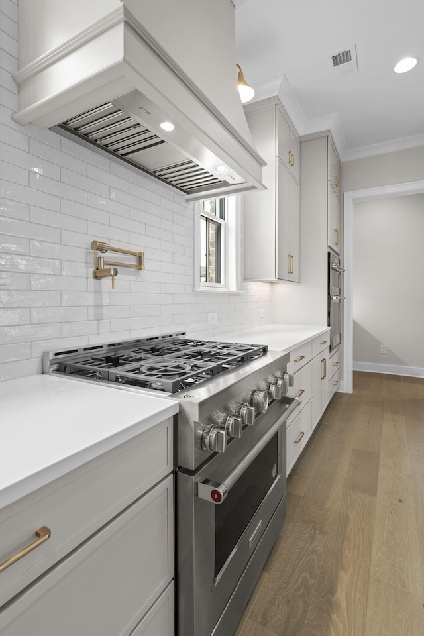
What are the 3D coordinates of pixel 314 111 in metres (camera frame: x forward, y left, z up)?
(3.16, -0.99, 2.00)

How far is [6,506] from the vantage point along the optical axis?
489 millimetres

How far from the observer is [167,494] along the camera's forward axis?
2.86 feet

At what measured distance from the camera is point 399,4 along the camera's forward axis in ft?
6.49

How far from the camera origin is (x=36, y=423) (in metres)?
0.72

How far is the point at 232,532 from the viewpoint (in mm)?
1130

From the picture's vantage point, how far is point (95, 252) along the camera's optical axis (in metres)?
1.42

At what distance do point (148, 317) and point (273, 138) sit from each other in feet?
6.56

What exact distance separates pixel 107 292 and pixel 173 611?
1166mm

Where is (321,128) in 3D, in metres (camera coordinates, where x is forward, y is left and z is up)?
(3.30, -1.11, 1.92)

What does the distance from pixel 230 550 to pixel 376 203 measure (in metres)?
5.56

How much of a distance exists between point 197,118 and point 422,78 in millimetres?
2644

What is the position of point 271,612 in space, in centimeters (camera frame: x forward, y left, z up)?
(128, -24, -116)

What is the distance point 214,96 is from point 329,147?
8.26ft

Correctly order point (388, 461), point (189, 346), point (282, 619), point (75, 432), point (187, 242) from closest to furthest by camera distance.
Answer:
point (75, 432), point (282, 619), point (189, 346), point (187, 242), point (388, 461)

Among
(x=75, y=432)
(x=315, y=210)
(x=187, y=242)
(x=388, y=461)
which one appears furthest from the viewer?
(x=315, y=210)

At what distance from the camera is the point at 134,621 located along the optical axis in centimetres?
78

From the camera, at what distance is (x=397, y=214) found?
16.8ft

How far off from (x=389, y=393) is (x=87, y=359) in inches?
161

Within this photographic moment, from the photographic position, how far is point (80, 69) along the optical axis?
940 millimetres

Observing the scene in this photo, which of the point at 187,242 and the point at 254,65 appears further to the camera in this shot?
the point at 254,65

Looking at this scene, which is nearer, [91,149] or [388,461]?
[91,149]

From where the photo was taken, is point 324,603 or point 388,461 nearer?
point 324,603
